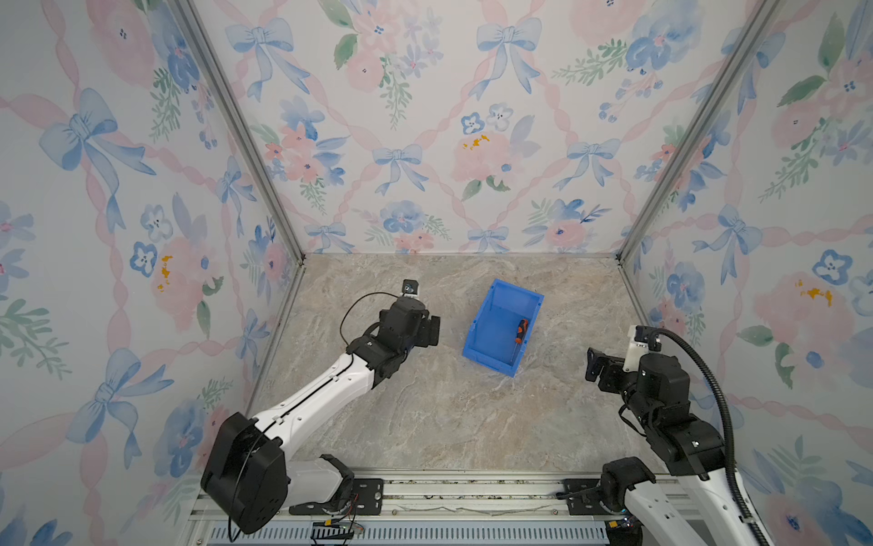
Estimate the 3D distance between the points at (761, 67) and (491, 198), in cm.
66.0
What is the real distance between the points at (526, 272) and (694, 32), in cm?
71.6
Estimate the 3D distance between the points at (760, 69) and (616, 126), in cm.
28.3
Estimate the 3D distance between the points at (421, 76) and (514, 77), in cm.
22.5
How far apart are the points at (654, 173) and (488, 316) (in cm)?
65.0
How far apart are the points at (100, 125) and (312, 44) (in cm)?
45.4
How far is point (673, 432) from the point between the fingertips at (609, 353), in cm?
25.2
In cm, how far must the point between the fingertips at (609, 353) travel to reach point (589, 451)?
26.0
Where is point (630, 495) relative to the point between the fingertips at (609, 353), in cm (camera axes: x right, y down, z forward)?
-1.9, 24.3, -11.5
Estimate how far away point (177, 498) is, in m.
0.699
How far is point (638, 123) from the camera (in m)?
0.899
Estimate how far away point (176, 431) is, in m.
0.693
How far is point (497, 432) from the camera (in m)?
0.846
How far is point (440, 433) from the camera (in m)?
0.847
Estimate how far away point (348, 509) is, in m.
0.737
